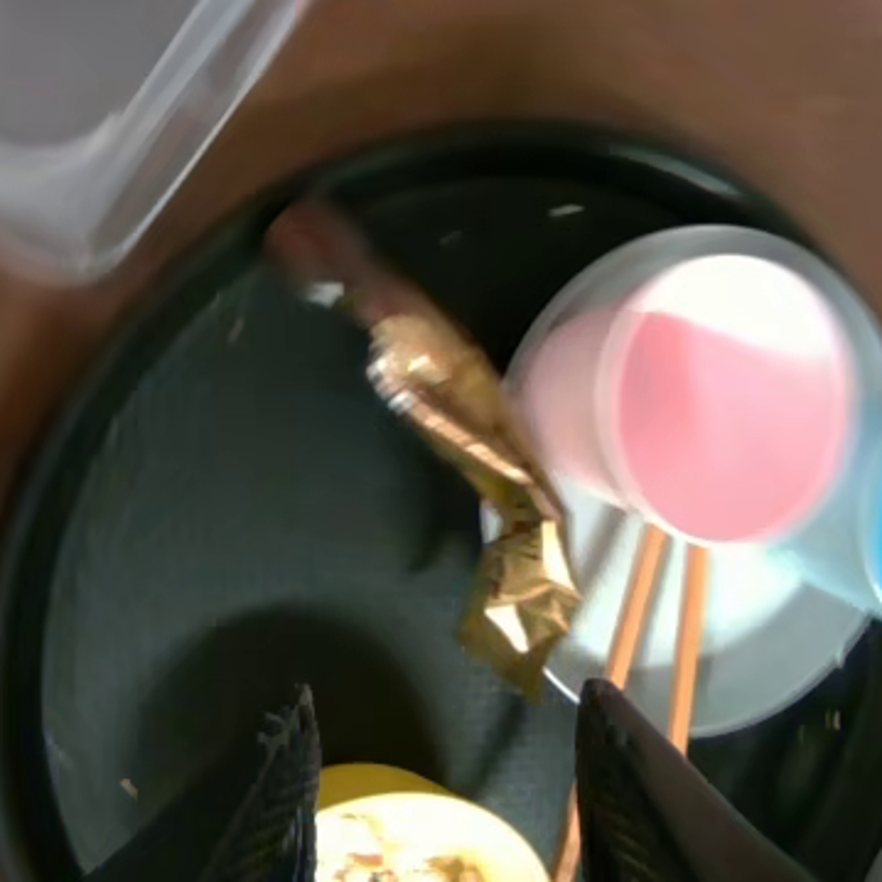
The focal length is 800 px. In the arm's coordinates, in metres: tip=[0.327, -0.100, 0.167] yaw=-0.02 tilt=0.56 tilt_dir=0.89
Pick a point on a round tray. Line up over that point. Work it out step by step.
Round tray: pixel (241, 536)
Going straight down, the gripper lands at: (259, 531)
Gap right in the picture ≈ -0.006 m
Gap up in the picture ≈ -0.001 m
Picture right, in the arm's axes = (cos(yaw), sin(yaw)) = (cos(-0.02), sin(-0.02)) = (1.000, -0.020)
Picture up, in the arm's axes = (-sin(yaw), cos(yaw)) = (0.020, 1.000)
Move = gap right × picture right + gap up × picture up = -0.006 × (1.000, -0.020) + (-0.001) × (0.020, 1.000) = (-0.006, -0.001) m
Target = tip + move = (0.327, -0.100) + (-0.006, -0.001) = (0.321, -0.101) m
Length of the move = √((-0.006)² + (-0.001)²) = 0.006 m
Lined up already (within 0.02 m)? 0.006 < 0.02, so yes
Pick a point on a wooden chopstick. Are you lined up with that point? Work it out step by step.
Wooden chopstick: pixel (617, 649)
Going straight down, the gripper lands at: (259, 531)
Gap right in the picture ≈ 0.122 m
Gap up in the picture ≈ -0.045 m
Picture right, in the arm's axes = (cos(yaw), sin(yaw)) = (cos(-0.02), sin(-0.02)) = (1.000, -0.020)
Picture up, in the arm's axes = (-sin(yaw), cos(yaw)) = (0.020, 1.000)
Move = gap right × picture right + gap up × picture up = 0.122 × (1.000, -0.020) + (-0.045) × (0.020, 1.000) = (0.121, -0.047) m
Target = tip + move = (0.327, -0.100) + (0.121, -0.047) = (0.448, -0.147) m
Length of the move = √(0.121² + (-0.047)²) = 0.130 m
Lined up (within 0.02 m)? 0.130 ≥ 0.02, so no
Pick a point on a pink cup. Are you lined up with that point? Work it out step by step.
Pink cup: pixel (689, 386)
Going straight down, the gripper lands at: (259, 531)
Gap right in the picture ≈ 0.119 m
Gap up in the picture ≈ 0.047 m
Picture right, in the arm's axes = (cos(yaw), sin(yaw)) = (cos(-0.02), sin(-0.02)) = (1.000, -0.020)
Picture up, in the arm's axes = (-sin(yaw), cos(yaw)) = (0.020, 1.000)
Move = gap right × picture right + gap up × picture up = 0.119 × (1.000, -0.020) + 0.047 × (0.020, 1.000) = (0.120, 0.045) m
Target = tip + move = (0.327, -0.100) + (0.120, 0.045) = (0.447, -0.055) m
Length of the move = √(0.120² + 0.045²) = 0.128 m
Lined up (within 0.02 m)? 0.128 ≥ 0.02, so no
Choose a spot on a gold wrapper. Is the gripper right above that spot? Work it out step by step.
Gold wrapper: pixel (433, 374)
Going straight down, the gripper lands at: (259, 531)
Gap right in the picture ≈ 0.044 m
Gap up in the picture ≈ 0.049 m
Picture right, in the arm's axes = (cos(yaw), sin(yaw)) = (cos(-0.02), sin(-0.02)) = (1.000, -0.020)
Picture up, in the arm's axes = (-sin(yaw), cos(yaw)) = (0.020, 1.000)
Move = gap right × picture right + gap up × picture up = 0.044 × (1.000, -0.020) + 0.049 × (0.020, 1.000) = (0.045, 0.048) m
Target = tip + move = (0.327, -0.100) + (0.045, 0.048) = (0.372, -0.052) m
Length of the move = √(0.045² + 0.048²) = 0.066 m
Lined up (within 0.02 m)? 0.066 ≥ 0.02, so no
